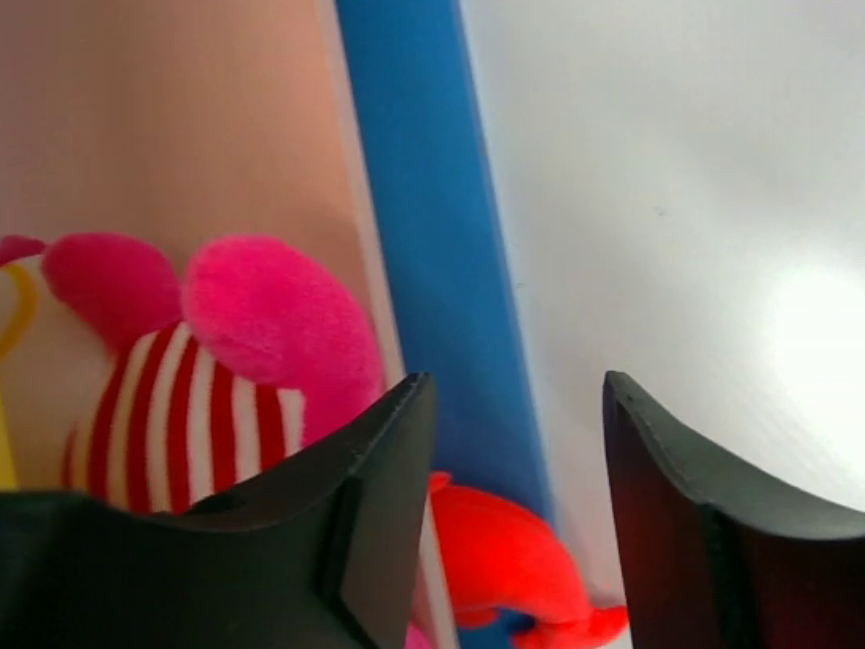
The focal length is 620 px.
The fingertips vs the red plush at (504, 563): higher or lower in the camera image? higher
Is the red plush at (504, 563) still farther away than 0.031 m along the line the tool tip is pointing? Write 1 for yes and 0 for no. 0
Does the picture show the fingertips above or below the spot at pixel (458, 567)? above
